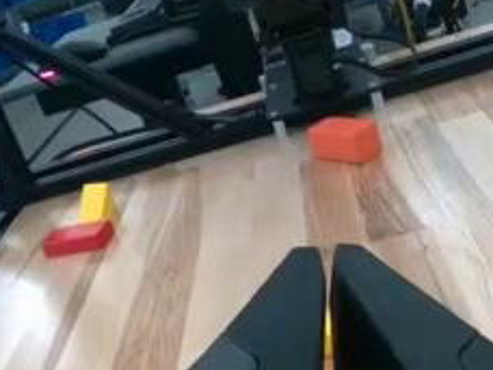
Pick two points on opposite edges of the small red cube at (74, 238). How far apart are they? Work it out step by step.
True size ≈ 6.4 cm
Edge pixels: (45, 243), (113, 233)
Apparent size = √((113 - 45)² + (243 - 233)²) = 69 px
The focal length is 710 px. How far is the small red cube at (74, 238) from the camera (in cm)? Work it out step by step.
Distance from the camera = focal length × true size / apparent size = 710 × 6.4 / 69 = 65.9 cm
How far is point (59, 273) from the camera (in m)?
0.59
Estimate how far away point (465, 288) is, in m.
0.41
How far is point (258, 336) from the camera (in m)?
0.07
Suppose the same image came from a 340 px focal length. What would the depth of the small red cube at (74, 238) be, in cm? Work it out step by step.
Distance from the camera = focal length × true size / apparent size = 340 × 6.4 / 69 = 31.5 cm
